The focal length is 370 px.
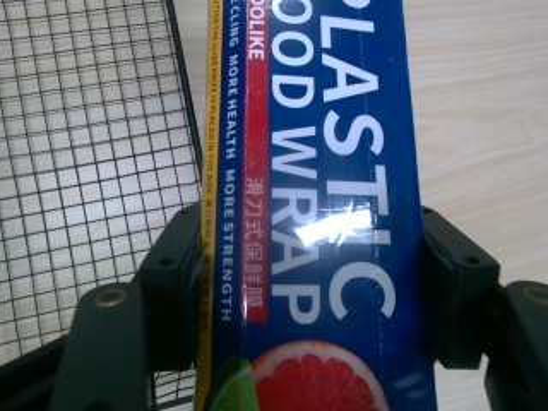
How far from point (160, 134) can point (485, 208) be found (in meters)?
0.251

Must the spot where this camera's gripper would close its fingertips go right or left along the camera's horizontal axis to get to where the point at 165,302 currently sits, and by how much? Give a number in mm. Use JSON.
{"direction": "left", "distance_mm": 28}

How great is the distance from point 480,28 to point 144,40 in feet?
0.860

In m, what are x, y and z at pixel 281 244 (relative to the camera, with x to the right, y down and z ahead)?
(0.001, 0.007, 0.072)

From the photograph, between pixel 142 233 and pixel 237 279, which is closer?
pixel 237 279

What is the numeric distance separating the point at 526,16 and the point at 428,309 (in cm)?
34.3

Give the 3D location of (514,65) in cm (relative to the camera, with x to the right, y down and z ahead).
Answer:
(19.6, -11.4, 30.4)

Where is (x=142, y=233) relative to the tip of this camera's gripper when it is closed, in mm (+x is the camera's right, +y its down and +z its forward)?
(-96, 12, 135)

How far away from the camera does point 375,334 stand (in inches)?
2.82

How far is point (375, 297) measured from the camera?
0.240 feet

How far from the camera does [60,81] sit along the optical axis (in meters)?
0.246

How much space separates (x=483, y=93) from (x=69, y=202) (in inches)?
12.57

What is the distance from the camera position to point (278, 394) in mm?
67

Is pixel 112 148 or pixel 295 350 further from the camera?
pixel 112 148

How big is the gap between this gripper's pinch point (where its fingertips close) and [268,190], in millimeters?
43

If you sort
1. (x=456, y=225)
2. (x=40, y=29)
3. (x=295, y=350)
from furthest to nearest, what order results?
(x=456, y=225) → (x=40, y=29) → (x=295, y=350)

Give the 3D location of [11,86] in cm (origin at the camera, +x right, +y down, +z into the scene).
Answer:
(-17.3, -7.8, 23.9)

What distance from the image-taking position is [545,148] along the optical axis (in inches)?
11.93

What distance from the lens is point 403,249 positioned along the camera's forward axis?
7.7 cm

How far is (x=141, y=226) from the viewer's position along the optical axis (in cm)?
24.9

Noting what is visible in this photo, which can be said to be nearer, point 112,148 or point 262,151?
point 262,151

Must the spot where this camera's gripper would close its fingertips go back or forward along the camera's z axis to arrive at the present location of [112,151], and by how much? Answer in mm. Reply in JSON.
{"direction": "forward", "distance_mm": 135}

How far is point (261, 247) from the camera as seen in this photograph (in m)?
0.071

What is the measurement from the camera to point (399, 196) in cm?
7.9

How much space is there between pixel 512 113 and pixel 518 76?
0.032 m

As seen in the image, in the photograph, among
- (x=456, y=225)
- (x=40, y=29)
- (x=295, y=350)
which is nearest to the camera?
(x=295, y=350)
